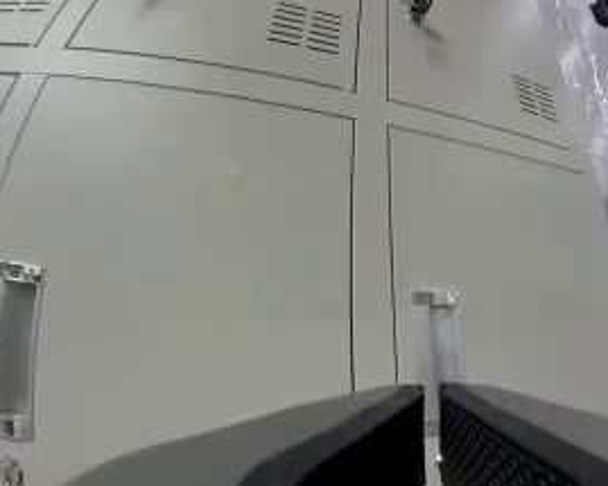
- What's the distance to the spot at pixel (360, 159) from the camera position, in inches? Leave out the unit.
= 10.9
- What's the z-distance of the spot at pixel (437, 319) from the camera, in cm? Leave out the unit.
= 24.6
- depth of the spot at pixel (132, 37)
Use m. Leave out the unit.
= 0.279
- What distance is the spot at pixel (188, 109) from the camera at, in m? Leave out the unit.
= 0.267
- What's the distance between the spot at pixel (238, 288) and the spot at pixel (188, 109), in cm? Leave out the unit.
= 14.3
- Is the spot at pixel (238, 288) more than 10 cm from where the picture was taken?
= yes
